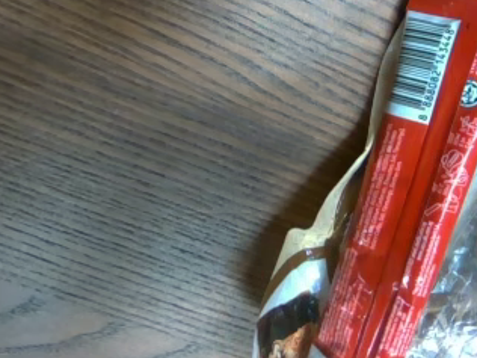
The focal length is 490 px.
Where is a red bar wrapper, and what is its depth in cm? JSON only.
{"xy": [465, 24], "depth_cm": 14.4}
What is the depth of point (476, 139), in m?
0.142
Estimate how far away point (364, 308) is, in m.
0.155
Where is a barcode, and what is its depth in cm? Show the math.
Pixel: (429, 30)
Edge pixels: (408, 118), (434, 15)
Size in the image = √((434 - 408)² + (118 - 15)²) = 106 px
Actual size ≈ 3.2 cm
Distance from the camera = focal length × actual size / size in the image = 490 × 3.2 / 106 = 14.8 cm
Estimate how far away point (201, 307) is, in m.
0.183
